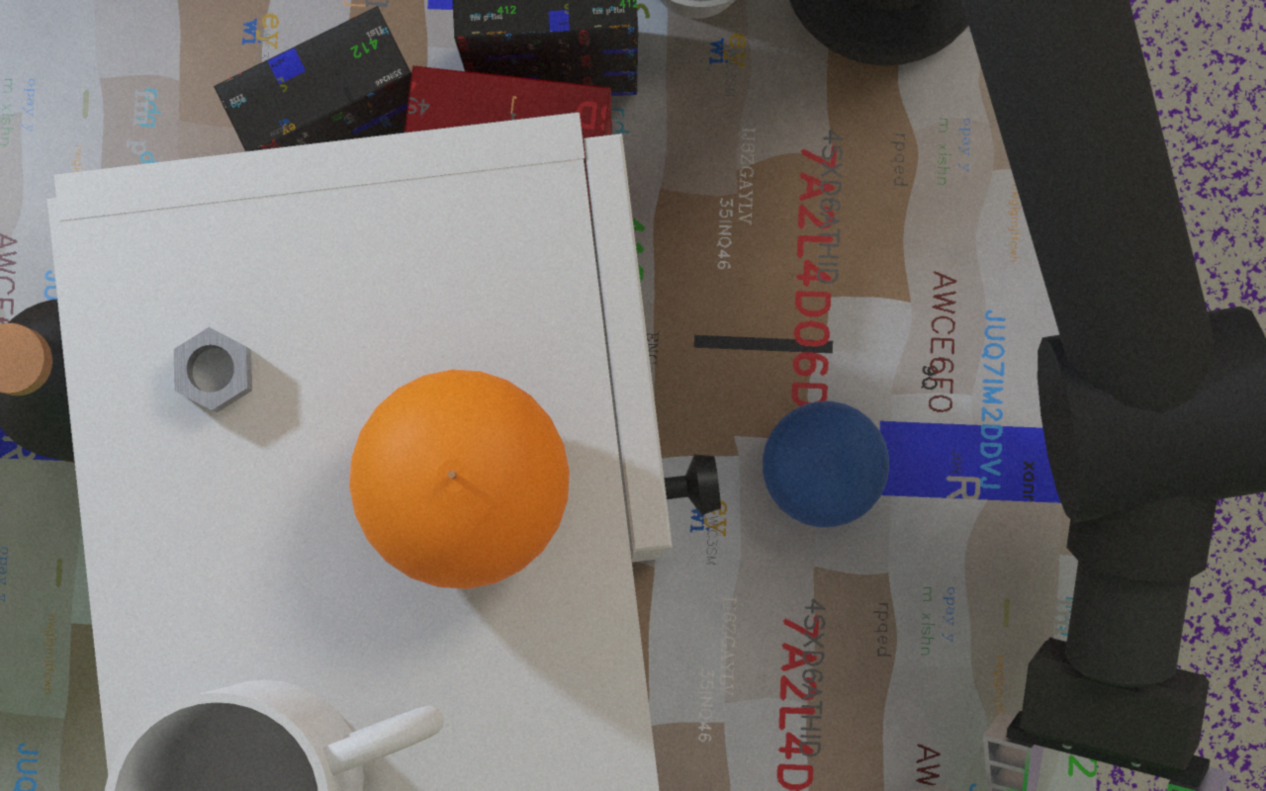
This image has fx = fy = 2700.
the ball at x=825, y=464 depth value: 1.39 m
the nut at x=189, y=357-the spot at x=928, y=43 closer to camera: the nut at x=189, y=357
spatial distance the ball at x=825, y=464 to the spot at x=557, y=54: 0.25 m
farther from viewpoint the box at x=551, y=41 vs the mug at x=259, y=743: the box
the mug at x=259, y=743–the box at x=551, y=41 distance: 0.47 m
